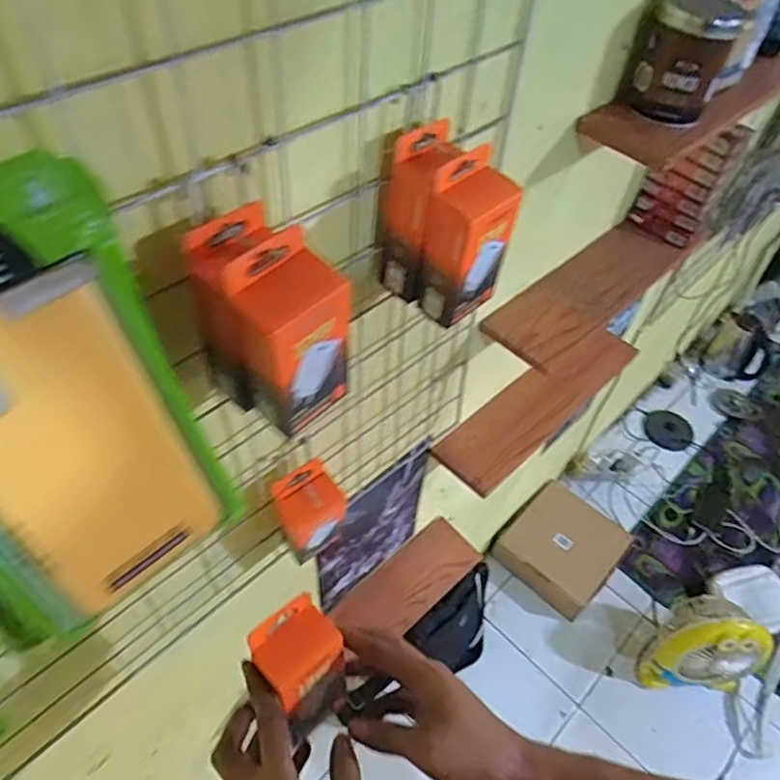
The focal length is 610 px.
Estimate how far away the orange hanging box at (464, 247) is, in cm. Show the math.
Opposite edges: (489, 144), (439, 325)
Actual size ≈ 13.8 cm
Apparent size = √((489 - 439)² + (325 - 144)²) = 188 px
Depth = focal length × actual size / apparent size = 610 × 13.8 / 188 = 44.8 cm
